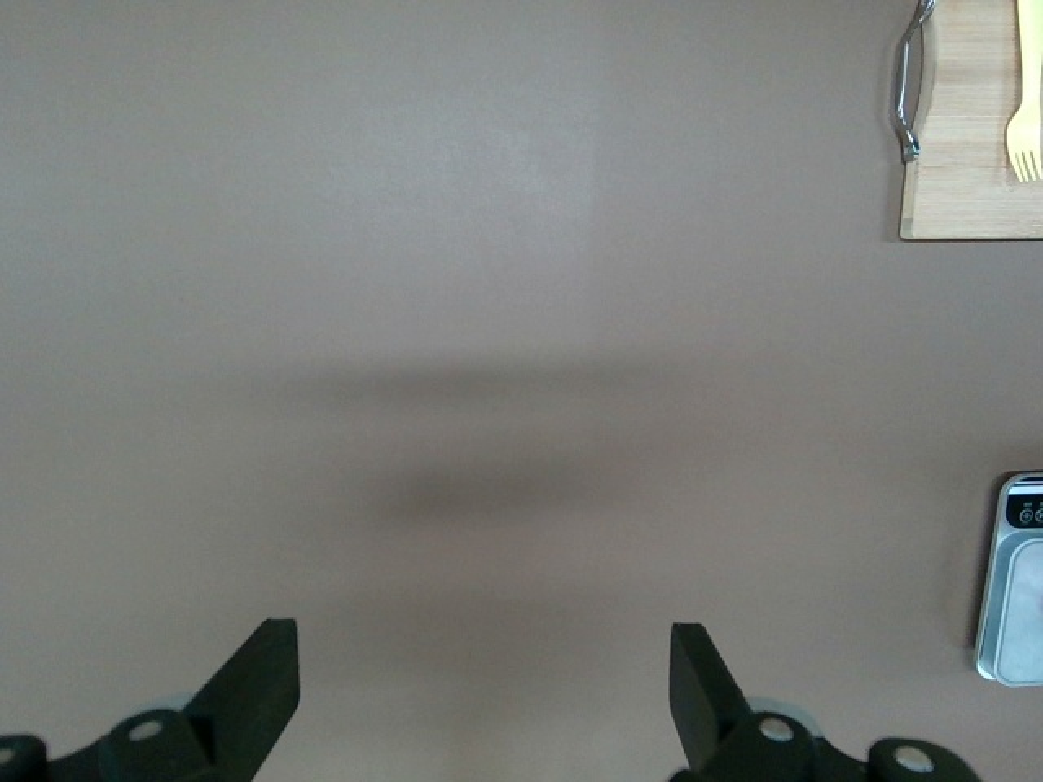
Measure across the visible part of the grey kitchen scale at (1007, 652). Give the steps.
Real size: about 19.1 cm
Edges: (1009, 479), (1009, 685)
Size in the image = 685 - 479 = 206 px
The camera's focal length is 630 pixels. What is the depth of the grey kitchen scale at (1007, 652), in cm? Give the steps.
Depth = focal length * real size / size in the image = 630 * 19.1 / 206 = 58.4 cm
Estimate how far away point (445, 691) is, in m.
0.571
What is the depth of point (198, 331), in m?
0.489
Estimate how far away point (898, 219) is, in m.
0.506
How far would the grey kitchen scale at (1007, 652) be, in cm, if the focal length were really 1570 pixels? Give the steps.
Depth = focal length * real size / size in the image = 1570 * 19.1 / 206 = 145.6 cm
